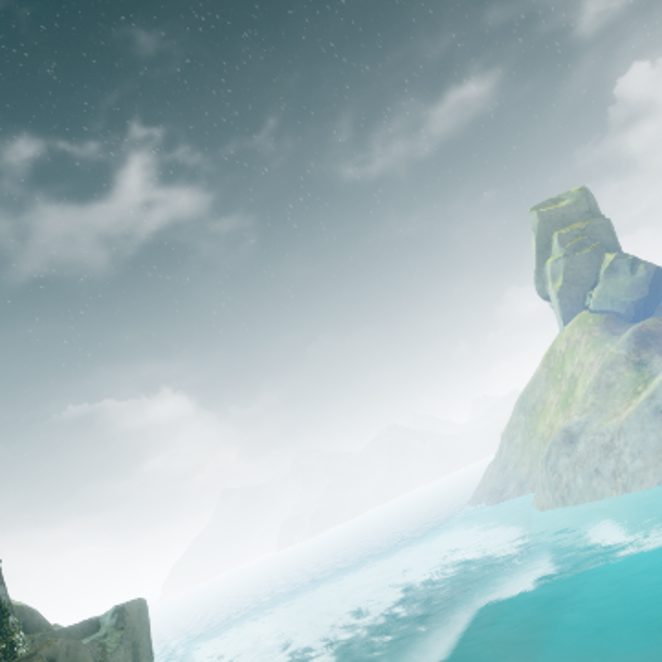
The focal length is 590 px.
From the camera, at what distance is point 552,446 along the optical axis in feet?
142

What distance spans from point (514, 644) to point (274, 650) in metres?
40.1

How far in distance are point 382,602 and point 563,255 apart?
40.7 metres

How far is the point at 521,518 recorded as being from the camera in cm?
5572

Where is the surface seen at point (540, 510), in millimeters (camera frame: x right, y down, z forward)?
(13364, 11651, 43477)

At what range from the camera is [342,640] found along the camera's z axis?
62.4 meters

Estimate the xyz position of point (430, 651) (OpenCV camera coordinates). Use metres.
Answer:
(5.69, 20.02, 41.03)

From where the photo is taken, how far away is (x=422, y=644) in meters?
48.2

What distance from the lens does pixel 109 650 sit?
26.5 metres

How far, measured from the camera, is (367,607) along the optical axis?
64.4 m

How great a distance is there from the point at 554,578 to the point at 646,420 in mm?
10441

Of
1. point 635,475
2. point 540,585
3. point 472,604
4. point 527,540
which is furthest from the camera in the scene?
point 527,540

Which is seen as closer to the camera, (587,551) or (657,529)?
(657,529)

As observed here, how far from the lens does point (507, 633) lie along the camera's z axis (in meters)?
37.4

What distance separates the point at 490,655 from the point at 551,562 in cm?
656

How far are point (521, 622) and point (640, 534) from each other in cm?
977

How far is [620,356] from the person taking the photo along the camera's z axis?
148ft

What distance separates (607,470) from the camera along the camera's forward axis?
37.8 metres

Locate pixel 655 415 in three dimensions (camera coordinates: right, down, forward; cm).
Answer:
(1757, 436, 3672)

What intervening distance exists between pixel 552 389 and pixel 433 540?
21.4 metres

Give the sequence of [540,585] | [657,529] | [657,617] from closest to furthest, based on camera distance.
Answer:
[657,617]
[657,529]
[540,585]

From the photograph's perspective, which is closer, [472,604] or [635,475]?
[635,475]

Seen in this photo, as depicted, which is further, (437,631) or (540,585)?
(437,631)
